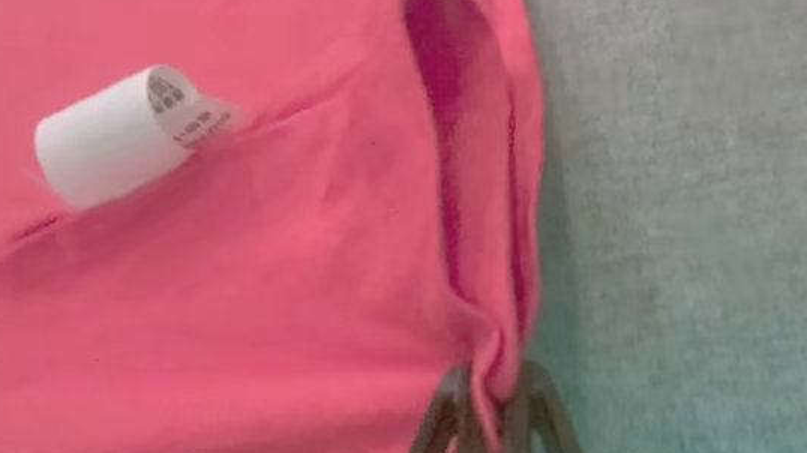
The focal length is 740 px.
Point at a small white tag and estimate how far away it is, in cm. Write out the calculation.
Position in the image: (113, 141)
Edge pixels: (45, 176), (205, 96)
Apparent size = √((205 - 45)² + (176 - 96)²) = 179 px
Physical size ≈ 3.5 cm
Distance from the camera = focal length × physical size / apparent size = 740 × 3.5 / 179 = 14.5 cm
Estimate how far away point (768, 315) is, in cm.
12.7
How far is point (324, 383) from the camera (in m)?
0.13
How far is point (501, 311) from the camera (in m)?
0.12
